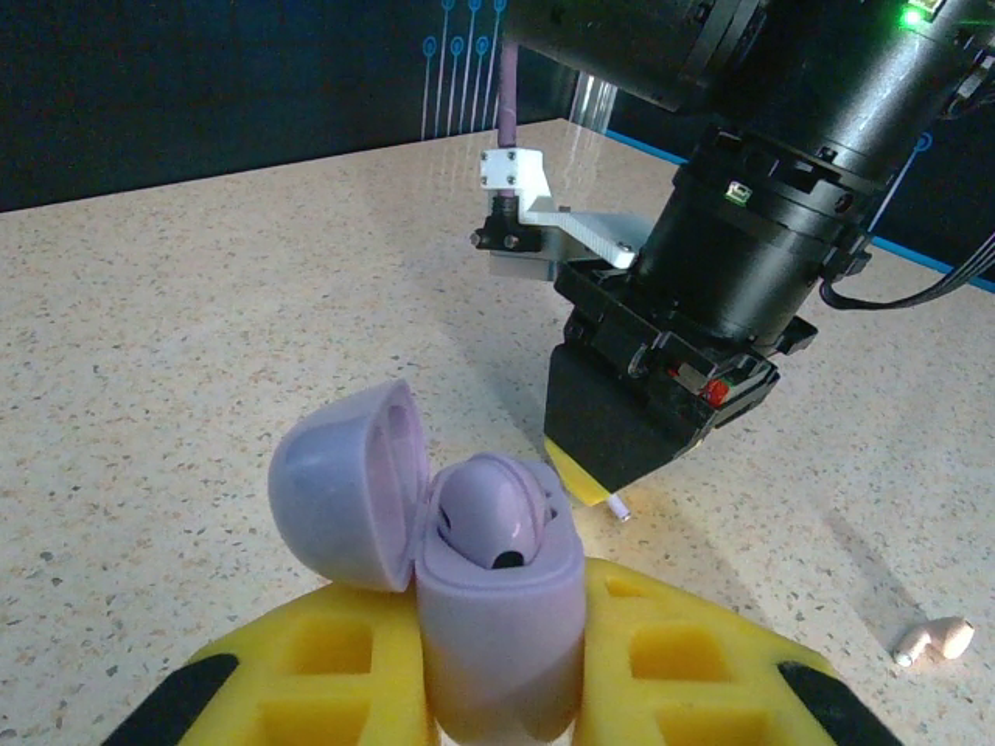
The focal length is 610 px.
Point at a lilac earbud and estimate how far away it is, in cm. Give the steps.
Position in the image: (492, 501)
Edge pixels: (493, 454), (493, 568)
Apparent size = 568 - 454 = 114 px
Actual size: about 1.3 cm
Depth = focal length * actual size / apparent size = 610 * 1.3 / 114 = 7.0 cm
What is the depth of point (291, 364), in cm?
30.4
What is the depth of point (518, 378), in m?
0.33
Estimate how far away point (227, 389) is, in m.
0.28
